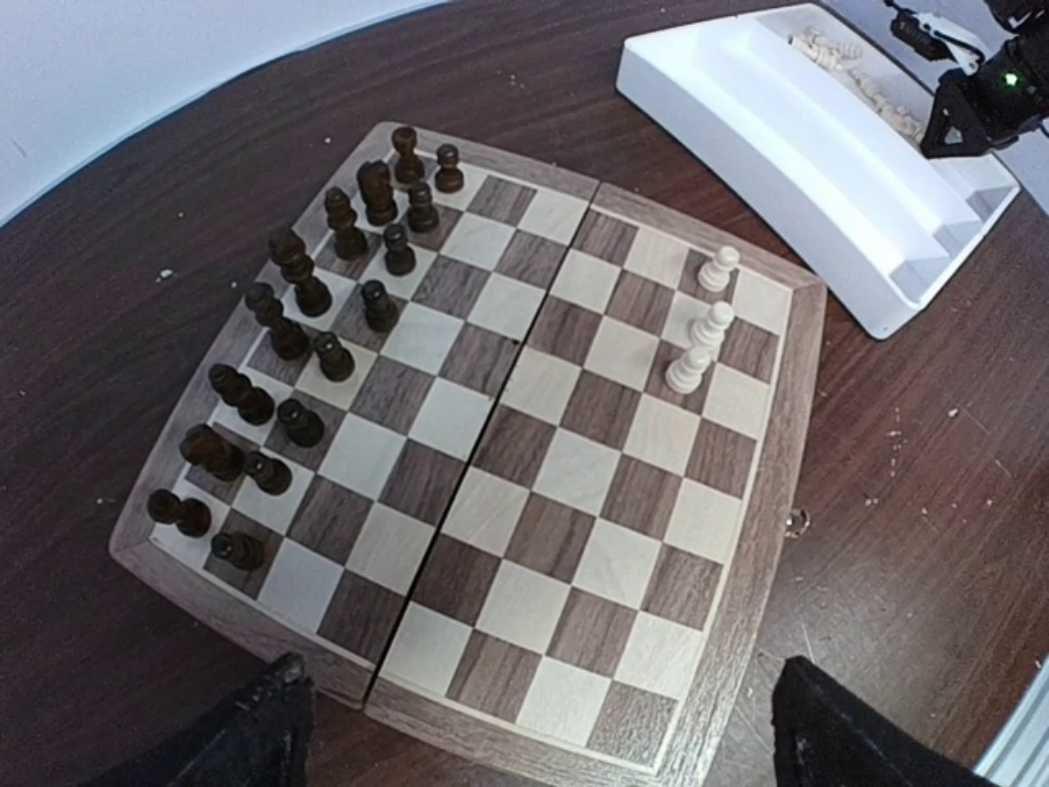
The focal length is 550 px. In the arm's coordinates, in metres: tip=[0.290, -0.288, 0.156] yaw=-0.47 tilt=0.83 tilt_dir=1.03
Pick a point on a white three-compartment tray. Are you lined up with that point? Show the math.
White three-compartment tray: pixel (882, 220)
Spot straight below the gripper: (523, 663)
Error right in the image ≈ 0.250 m
Error up in the image ≈ 0.267 m
Image right, in the arm's axes = (cos(yaw), sin(yaw)) = (cos(-0.47), sin(-0.47)) = (0.892, -0.453)
Image up, in the arm's axes = (-sin(yaw), cos(yaw)) = (0.453, 0.892)
Move = error right × image right + error up × image up = 0.250 × (0.892, -0.453) + 0.267 × (0.453, 0.892) = (0.344, 0.125) m
Goal = tip + move = (0.290, -0.288) + (0.344, 0.125) = (0.634, -0.163) m
Distance to move = √(0.344² + 0.125²) = 0.366 m
Lined up (within 0.02 m)? 0.366 ≥ 0.02, so no
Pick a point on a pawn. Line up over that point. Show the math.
Pawn: pixel (187, 515)
Spot straight below the gripper: (523, 663)
Error right in the image ≈ -0.142 m
Error up in the image ≈ 0.047 m
Image right, in the arm's axes = (cos(yaw), sin(yaw)) = (cos(-0.47), sin(-0.47)) = (0.892, -0.453)
Image up, in the arm's axes = (-sin(yaw), cos(yaw)) = (0.453, 0.892)
Move = error right × image right + error up × image up = -0.142 × (0.892, -0.453) + 0.047 × (0.453, 0.892) = (-0.105, 0.106) m
Goal = tip + move = (0.290, -0.288) + (-0.105, 0.106) = (0.185, -0.182) m
Distance to move = √((-0.105)² + 0.106²) = 0.149 m
Lined up already (within 0.02 m)? 0.149 ≥ 0.02, so no
